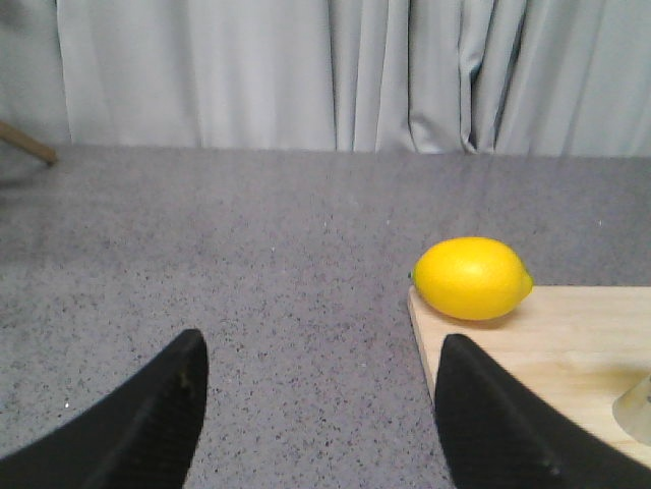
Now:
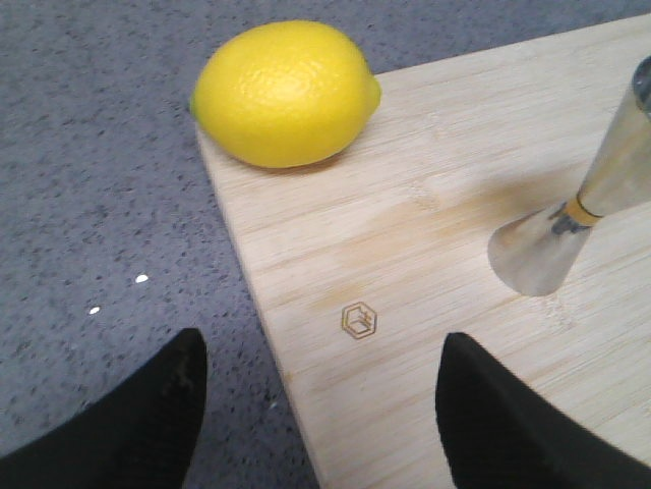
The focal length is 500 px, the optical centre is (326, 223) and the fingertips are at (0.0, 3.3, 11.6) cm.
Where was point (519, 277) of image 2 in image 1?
[635, 429]
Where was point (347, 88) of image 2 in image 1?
[508, 272]
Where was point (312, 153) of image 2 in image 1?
[483, 311]
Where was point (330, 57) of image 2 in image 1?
[499, 254]
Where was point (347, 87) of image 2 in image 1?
[508, 272]
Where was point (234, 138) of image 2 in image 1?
[435, 290]
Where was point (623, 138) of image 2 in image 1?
out of view
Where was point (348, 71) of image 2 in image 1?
[509, 263]
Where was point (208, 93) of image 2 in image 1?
[424, 263]
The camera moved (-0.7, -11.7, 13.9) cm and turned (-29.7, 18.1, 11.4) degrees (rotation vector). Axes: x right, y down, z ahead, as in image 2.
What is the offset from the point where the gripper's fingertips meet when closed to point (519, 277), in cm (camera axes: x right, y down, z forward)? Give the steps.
Match in image 1: (635, 429)
Lens distortion: small
Without the rotation = (635, 429) rotated by (29.7, -18.1, -11.4) degrees = (442, 111)
Shift in y = 111 - 277 = -166 px
Pixels from centre = 111 - 223 = -112 px
Depth = (focal length * move down - pixels from centre * move ahead) / shift = (500 * (-11.7) - (-112) * 13.9) / (-166) = (-5850 - (-1556.8)) / (-166) = -4293.2 / (-166) = 25.9 cm
Right of the camera = (x - centre x) * depth / focal length = (519 - 326) * 25.9 / 500 = 10.0 cm
Down from the camera = (y - centre y) * depth / focal length = (277 - 223) * 25.9 / 500 = 2.8 cm
From the fingertips = (right, down, depth) - fingertips = (10.0, 2.8, 25.9) - (0.0, 3.3, 11.6) = (10.0, -0.5, 14.3) cm
Is that point where the fingertips would close? no
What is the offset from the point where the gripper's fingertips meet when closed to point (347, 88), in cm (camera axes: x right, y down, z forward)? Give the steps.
Match in image 1: (508, 272)
Lens distortion: small
Without the rotation = (508, 272) rotated by (29.7, -18.1, -11.4) degrees = (329, -20)
Shift in y = -20 - 88 = -108 px
Pixels from centre = -20 - 223 = -243 px
Depth = (focal length * move down - pixels from centre * move ahead) / shift = (500 * (-11.7) - (-243) * 13.9) / (-108) = (-5850 - (-3377.7)) / (-108) = -2472.3 / (-108) = 22.9 cm
Right of the camera = (x - centre x) * depth / focal length = (347 - 326) * 22.9 / 500 = 1.0 cm
Down from the camera = (y - centre y) * depth / focal length = (88 - 223) * 22.9 / 500 = -6.2 cm
From the fingertips = (right, down, depth) - fingertips = (1.0, -6.2, 22.9) - (0.0, 3.3, 11.6) = (1.0, -9.5, 11.3) cm
Is that point where the fingertips would close? no
